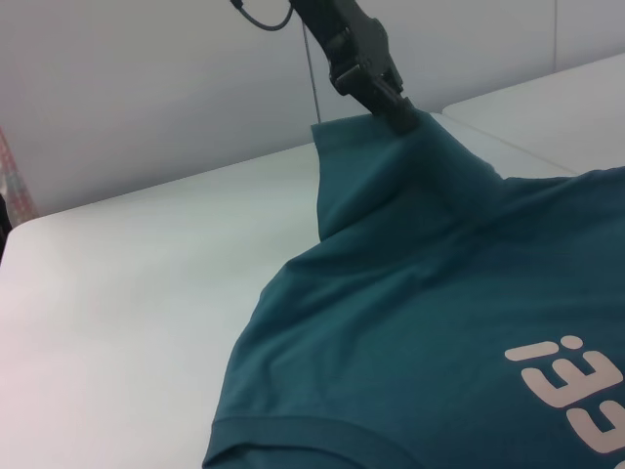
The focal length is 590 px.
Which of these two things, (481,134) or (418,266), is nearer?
(418,266)

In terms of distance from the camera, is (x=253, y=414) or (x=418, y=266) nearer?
(x=253, y=414)

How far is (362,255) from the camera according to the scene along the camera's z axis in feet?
1.752

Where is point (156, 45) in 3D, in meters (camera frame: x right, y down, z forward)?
(-0.204, -0.240, 0.750)

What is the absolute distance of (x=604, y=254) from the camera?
0.487 meters

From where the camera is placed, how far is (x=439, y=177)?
54.1cm

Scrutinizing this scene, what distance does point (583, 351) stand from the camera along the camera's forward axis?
1.297 feet

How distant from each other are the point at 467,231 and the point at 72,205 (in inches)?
21.33

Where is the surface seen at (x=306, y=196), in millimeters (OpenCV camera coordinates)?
(-15, -47, 702)

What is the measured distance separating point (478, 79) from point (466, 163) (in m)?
0.435

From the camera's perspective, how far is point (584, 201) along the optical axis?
0.563 m

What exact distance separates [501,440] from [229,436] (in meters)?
0.166

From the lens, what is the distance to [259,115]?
0.834m

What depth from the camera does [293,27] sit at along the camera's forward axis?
2.597ft

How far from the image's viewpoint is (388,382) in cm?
40.1

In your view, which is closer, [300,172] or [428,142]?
[428,142]

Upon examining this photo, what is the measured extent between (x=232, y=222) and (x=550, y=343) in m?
0.381

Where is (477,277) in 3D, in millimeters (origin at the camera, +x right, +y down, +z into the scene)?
(131, 34, 489)

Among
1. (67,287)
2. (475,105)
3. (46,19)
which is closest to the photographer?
(67,287)

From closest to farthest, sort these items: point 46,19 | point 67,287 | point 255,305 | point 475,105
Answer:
point 255,305, point 67,287, point 46,19, point 475,105

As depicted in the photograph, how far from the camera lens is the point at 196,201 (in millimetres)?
744

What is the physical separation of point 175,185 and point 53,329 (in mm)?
313

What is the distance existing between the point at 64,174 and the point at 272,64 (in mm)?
313
